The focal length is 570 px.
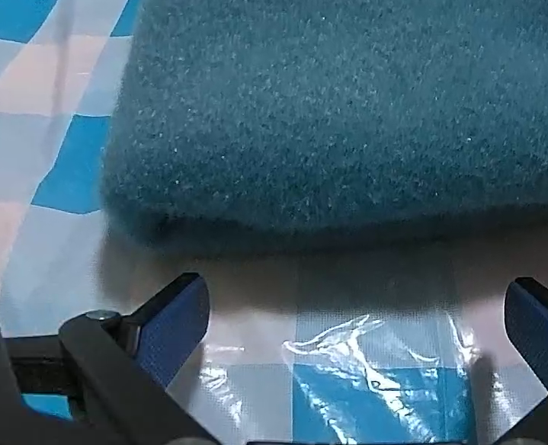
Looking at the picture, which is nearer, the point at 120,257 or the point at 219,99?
the point at 219,99

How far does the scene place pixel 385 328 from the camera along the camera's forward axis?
0.176 meters

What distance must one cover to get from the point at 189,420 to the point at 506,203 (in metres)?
0.118

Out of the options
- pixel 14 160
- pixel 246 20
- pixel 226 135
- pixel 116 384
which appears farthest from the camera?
pixel 14 160

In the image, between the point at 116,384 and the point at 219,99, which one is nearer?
the point at 116,384

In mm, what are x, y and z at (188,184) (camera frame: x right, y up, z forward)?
(-24, 10, 158)

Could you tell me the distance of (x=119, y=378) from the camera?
0.270ft

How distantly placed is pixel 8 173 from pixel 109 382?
0.178m

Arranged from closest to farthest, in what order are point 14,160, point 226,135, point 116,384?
point 116,384, point 226,135, point 14,160

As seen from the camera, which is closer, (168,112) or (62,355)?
(62,355)

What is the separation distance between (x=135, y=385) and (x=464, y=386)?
114 millimetres

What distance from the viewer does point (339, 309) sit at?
0.182m

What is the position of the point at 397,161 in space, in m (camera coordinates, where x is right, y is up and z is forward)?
(0.033, 0.016, 0.151)

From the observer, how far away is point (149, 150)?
0.160 meters

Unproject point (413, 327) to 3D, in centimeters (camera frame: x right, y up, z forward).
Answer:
(4.3, -3.4, 17.5)

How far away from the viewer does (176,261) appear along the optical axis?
19.5 cm

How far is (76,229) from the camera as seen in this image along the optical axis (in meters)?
0.206

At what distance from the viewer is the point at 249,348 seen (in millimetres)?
176

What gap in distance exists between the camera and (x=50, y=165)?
9.01 inches

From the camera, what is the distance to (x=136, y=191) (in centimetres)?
16.1

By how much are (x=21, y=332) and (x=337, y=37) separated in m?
0.146

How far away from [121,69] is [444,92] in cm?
16.8

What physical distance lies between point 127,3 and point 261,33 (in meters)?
0.154
